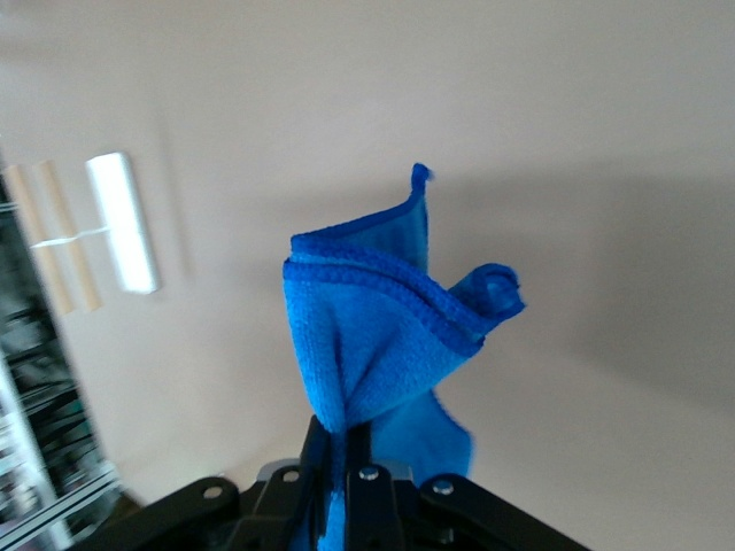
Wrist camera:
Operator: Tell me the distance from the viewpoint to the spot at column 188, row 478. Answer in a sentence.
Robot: In camera coordinates, the spot at column 188, row 478 has a depth of 913 mm.
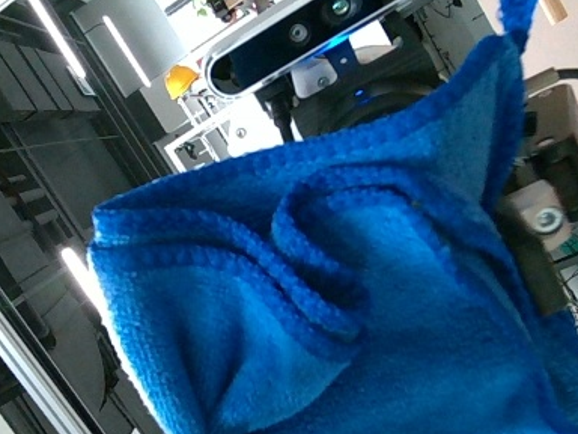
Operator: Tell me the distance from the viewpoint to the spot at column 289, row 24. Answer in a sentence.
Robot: In camera coordinates, the spot at column 289, row 24 has a depth of 234 mm.
